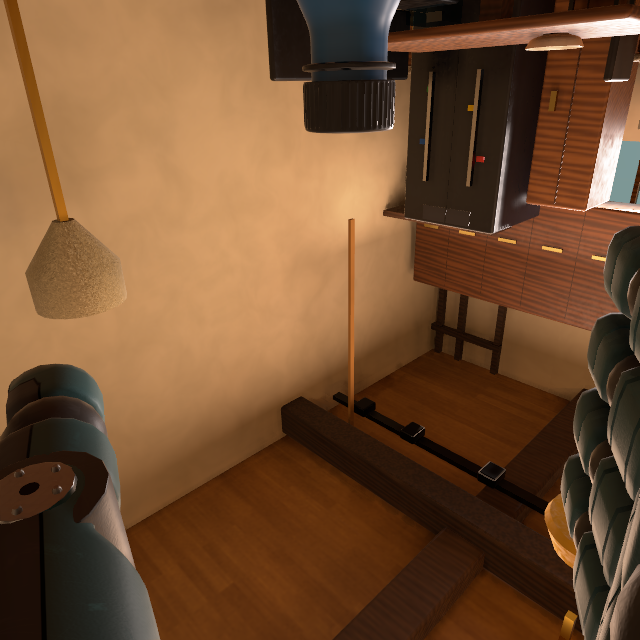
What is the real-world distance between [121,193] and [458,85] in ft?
8.286

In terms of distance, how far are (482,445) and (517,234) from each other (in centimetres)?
211.2

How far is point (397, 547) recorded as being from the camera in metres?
3.938

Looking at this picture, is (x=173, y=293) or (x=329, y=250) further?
(x=329, y=250)

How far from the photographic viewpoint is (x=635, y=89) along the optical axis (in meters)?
3.992

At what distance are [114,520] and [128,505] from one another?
14.869 feet

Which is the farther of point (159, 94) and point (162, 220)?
point (162, 220)

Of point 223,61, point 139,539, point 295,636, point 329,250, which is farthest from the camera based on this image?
point 329,250

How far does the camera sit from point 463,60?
11.739 ft

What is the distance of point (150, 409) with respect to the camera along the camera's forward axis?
3.993 meters

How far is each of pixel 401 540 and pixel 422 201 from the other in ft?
9.121

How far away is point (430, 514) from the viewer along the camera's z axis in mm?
3921

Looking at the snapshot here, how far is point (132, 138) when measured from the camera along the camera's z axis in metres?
3.292

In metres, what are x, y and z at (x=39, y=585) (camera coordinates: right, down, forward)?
(-0.049, 0.046, 0.086)

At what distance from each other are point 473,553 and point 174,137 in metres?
3.655

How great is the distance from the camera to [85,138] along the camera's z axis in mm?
3095

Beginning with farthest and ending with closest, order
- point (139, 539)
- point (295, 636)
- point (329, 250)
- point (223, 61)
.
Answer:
point (329, 250) > point (139, 539) > point (223, 61) > point (295, 636)

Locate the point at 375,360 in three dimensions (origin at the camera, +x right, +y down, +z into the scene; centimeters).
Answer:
(67.0, 48.9, 602.3)

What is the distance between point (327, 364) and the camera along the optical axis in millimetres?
5402

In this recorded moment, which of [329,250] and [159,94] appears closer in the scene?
[159,94]

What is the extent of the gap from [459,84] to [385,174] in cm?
156.9

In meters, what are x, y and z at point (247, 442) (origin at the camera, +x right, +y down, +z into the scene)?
(-0.710, 1.199, 4.881)

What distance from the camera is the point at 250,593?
360.7 centimetres
